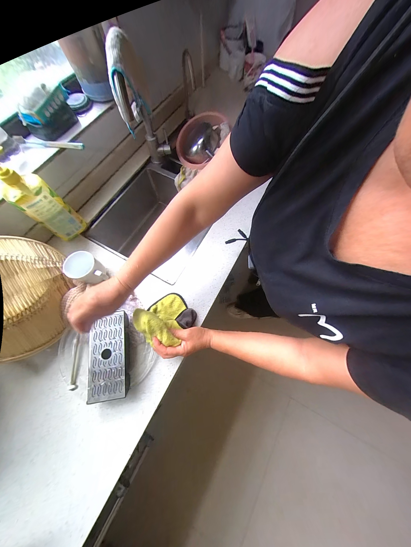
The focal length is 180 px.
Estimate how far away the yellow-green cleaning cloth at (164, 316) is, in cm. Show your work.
Edge pixels: (132, 319), (196, 319)
Physical size parallel to the image plane: about 16.2 cm
Apparent size = 196 - 132 = 64 px
Depth = focal length * physical size / apparent size = 180 * 16.2 / 64 = 45.6 cm
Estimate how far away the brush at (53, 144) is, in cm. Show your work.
Edge pixels: (13, 140), (84, 148)
Physical size parallel to the image plane: about 20.7 cm
Apparent size = sqrt((84 - 13)^2 + (148 - 140)^2) = 71 px
Depth = focal length * physical size / apparent size = 180 * 20.7 / 71 = 52.5 cm
